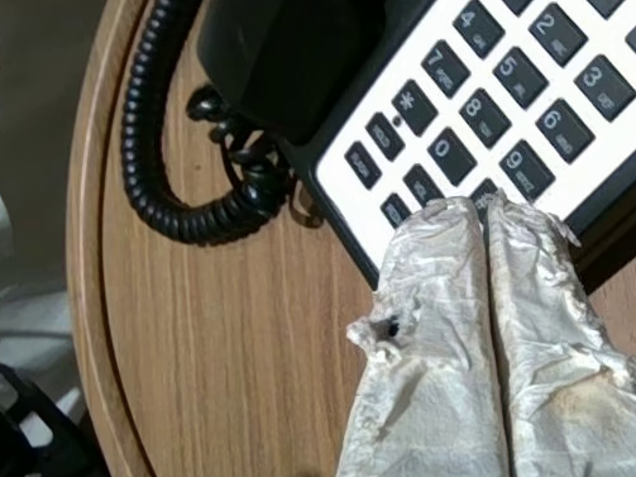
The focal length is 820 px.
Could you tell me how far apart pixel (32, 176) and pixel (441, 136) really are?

I get 46.5 cm.

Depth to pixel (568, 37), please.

Depth: 20.7 cm.

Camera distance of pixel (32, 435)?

Close to 63.0 cm.

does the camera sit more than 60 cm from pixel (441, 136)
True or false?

False.

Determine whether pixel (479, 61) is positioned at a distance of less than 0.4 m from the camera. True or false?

True.

